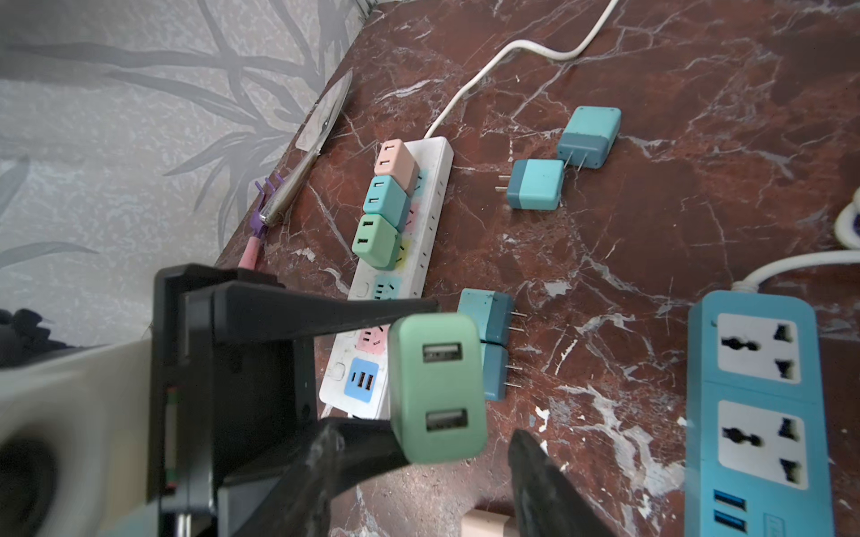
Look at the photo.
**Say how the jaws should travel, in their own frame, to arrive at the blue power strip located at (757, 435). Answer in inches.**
right 7.4 inches, then down 2.5 inches, then forward 2.0 inches

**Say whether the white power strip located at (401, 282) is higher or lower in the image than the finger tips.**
higher

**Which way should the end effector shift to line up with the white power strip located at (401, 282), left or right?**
left

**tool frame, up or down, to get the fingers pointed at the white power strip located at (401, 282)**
down

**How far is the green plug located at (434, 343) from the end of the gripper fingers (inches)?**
1.2 inches

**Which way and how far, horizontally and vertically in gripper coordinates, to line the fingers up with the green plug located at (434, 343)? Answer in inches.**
right 0.1 inches, then up 1.1 inches

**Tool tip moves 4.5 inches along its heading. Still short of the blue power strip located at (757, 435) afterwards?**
no

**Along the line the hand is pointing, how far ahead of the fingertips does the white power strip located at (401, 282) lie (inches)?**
8.5 inches

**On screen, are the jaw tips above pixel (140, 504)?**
yes

